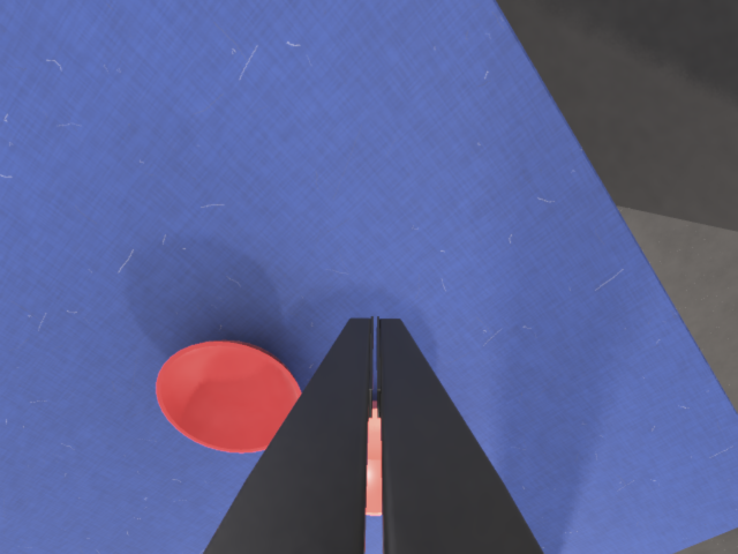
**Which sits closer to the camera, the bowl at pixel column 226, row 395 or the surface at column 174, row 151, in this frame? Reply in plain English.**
Of the surface at column 174, row 151 and the bowl at pixel column 226, row 395, the one nearer the lens is the surface at column 174, row 151.

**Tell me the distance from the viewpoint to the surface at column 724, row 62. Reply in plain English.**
The scene depth at the surface at column 724, row 62 is 35.5 centimetres.

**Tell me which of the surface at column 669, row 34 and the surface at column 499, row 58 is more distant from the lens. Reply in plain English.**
Between the surface at column 669, row 34 and the surface at column 499, row 58, the one lying at greater depth is the surface at column 669, row 34.

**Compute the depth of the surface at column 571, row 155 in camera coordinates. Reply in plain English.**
The distance from the camera to the surface at column 571, row 155 comes out to 16.6 centimetres.

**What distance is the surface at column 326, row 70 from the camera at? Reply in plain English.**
From the viewpoint of this photo, the surface at column 326, row 70 is 15.0 centimetres away.

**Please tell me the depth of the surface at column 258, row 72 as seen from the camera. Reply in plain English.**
The estimated depth of the surface at column 258, row 72 from the camera is 15.0 centimetres.

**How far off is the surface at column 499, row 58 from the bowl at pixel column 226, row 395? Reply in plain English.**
The estimated distance from the surface at column 499, row 58 to the bowl at pixel column 226, row 395 is 26.8 centimetres.

